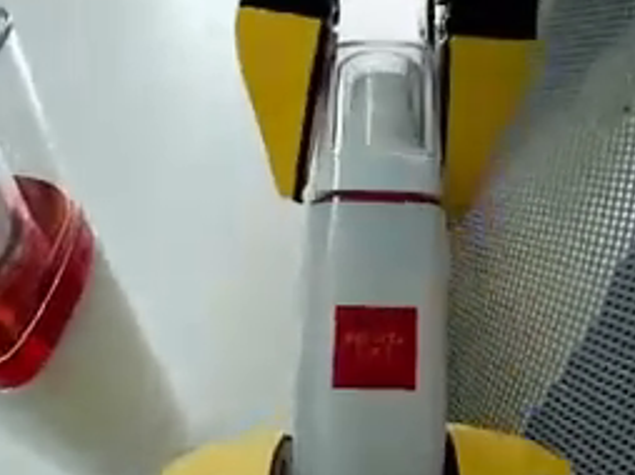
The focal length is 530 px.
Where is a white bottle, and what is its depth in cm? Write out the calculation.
Position in the image: (371, 373)
Edge pixels: (304, 326), (443, 331)
Apparent size = √((443 - 304)² + (331 - 326)²) = 139 px
Real size ≈ 2.6 cm
Depth = focal length × real size / apparent size = 530 × 2.6 / 139 = 9.9 cm
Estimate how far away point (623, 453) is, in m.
0.149
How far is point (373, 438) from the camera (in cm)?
8.6
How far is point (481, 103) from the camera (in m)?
0.118
